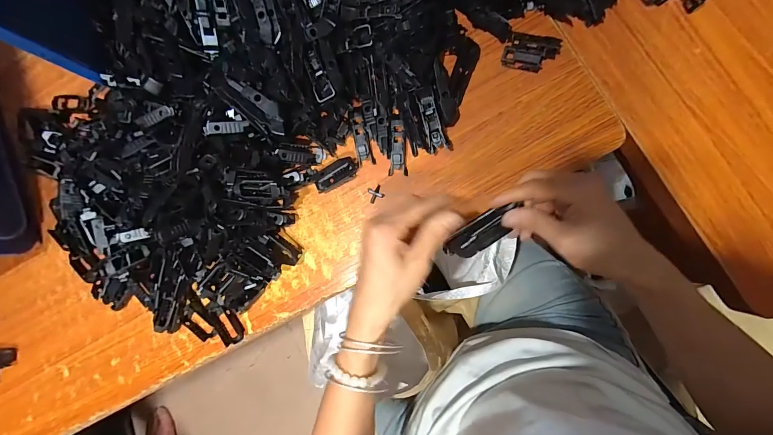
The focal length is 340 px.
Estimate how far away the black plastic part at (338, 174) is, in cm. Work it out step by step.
Endpoints: (315, 185), (357, 162)
Real span: about 5.4 cm
Span in pixels = sqrt((357 - 315)^2 + (185 - 162)^2) = 48 px
Depth = focal length * real span / span in pixels = 340 * 5.4 / 48 = 38.3 cm
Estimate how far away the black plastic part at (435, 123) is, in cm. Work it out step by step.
Endpoints: (424, 86), (440, 148)
Real span: about 6.8 cm
Span in pixels = sqrt((440 - 424)^2 + (148 - 86)^2) = 64 px
Depth = focal length * real span / span in pixels = 340 * 6.8 / 64 = 36.1 cm
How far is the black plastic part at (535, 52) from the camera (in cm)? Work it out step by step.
Endpoints: (504, 45), (558, 54)
Real span: about 5.7 cm
Span in pixels = sqrt((558 - 504)^2 + (54 - 45)^2) = 55 px
Depth = focal length * real span / span in pixels = 340 * 5.7 / 55 = 35.2 cm
